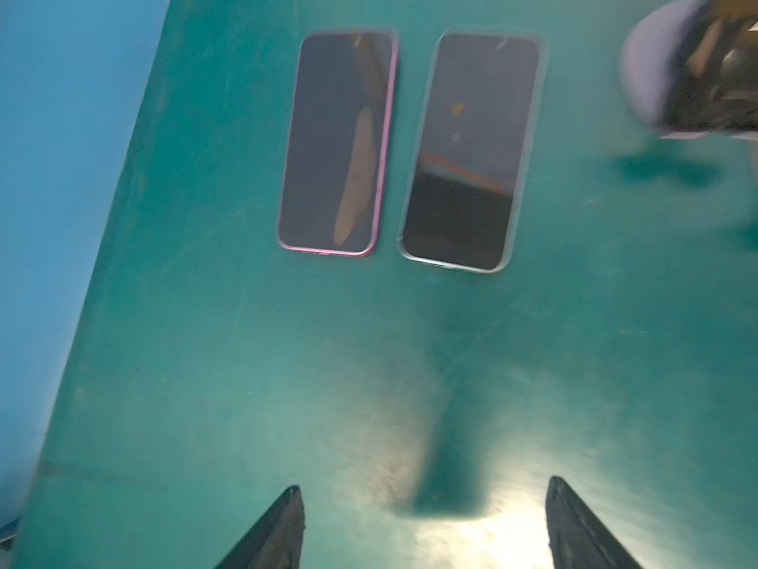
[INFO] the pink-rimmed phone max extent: 15.4 cm
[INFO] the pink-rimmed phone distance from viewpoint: 22.6 cm
